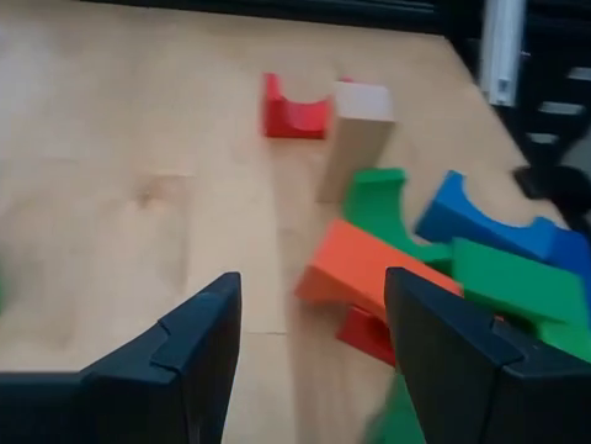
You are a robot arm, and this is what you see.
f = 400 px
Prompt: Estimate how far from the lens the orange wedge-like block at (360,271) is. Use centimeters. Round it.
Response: 16cm.

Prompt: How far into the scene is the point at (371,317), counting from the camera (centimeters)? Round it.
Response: 16cm.

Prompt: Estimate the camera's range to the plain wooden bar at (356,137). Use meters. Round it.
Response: 0.20m.

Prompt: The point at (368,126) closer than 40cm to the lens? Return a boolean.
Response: True

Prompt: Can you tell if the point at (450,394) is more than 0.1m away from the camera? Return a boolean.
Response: False

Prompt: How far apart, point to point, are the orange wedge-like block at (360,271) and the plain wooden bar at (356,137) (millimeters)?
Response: 73mm.

